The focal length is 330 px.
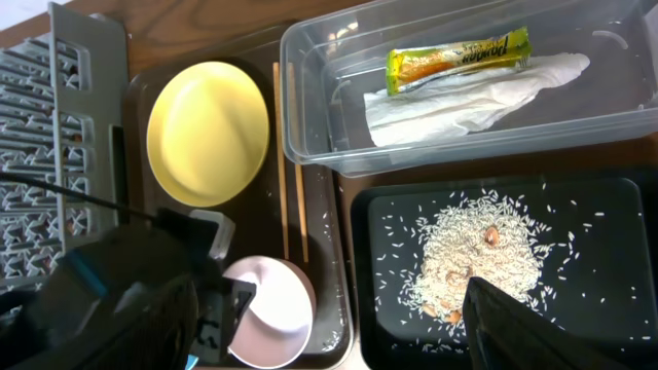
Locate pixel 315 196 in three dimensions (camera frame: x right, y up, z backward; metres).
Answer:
(-0.013, -0.016, -0.391)

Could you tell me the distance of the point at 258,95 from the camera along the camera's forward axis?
40.7 cm

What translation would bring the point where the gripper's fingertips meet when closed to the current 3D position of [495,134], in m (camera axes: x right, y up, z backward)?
(0.127, 0.072, -0.154)

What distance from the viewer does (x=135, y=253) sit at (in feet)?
0.709

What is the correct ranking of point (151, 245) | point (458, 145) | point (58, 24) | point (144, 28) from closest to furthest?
point (151, 245), point (458, 145), point (58, 24), point (144, 28)

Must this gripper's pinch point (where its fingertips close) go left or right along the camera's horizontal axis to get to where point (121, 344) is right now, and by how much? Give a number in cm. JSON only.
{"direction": "left", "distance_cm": 3.7}

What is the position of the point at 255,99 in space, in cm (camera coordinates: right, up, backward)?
(-8.8, 10.5, -41.6)

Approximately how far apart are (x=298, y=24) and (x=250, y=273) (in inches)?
10.60

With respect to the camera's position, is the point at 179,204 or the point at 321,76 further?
the point at 179,204

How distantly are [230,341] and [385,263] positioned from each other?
17.3cm

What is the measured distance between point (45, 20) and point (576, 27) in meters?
0.762

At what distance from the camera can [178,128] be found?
1.503ft

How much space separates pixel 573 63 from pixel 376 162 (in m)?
0.193

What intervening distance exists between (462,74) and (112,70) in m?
0.469

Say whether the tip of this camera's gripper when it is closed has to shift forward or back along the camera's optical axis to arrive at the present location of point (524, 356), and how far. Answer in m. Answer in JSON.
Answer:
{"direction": "back", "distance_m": 0.038}

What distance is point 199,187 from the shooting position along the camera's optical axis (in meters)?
0.442

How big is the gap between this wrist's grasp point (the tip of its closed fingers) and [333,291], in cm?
29.7

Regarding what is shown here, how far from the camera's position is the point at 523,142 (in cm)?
27.7

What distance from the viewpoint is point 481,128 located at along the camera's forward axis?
321mm

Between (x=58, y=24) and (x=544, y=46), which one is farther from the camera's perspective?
(x=58, y=24)

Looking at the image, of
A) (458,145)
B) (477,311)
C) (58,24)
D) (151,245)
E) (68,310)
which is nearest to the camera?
(477,311)

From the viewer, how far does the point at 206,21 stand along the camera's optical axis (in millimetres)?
455

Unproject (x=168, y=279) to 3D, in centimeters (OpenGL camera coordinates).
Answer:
(-10.3, -6.2, -21.6)

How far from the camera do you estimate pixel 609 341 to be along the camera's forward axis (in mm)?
294

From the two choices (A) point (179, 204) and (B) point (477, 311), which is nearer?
(B) point (477, 311)

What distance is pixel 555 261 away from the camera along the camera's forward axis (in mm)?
309

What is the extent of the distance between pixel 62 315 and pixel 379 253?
0.274m
